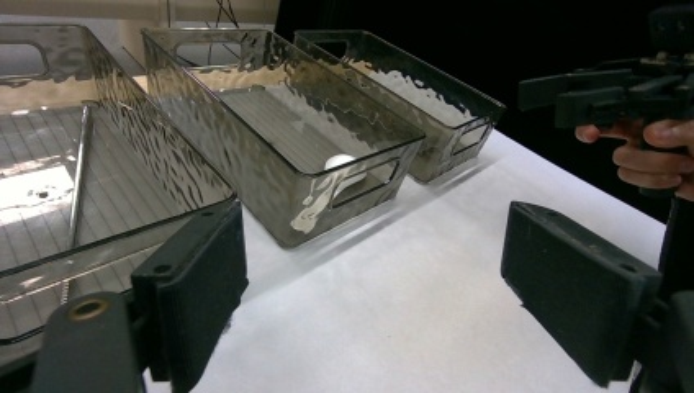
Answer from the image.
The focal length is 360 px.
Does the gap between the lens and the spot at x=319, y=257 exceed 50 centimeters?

no

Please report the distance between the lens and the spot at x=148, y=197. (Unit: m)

0.282 meters

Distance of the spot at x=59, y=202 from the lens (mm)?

256 millimeters

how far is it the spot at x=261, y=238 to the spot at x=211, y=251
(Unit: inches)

8.3 inches

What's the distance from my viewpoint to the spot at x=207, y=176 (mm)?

226 millimeters

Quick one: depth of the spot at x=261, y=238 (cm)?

28.5 centimeters

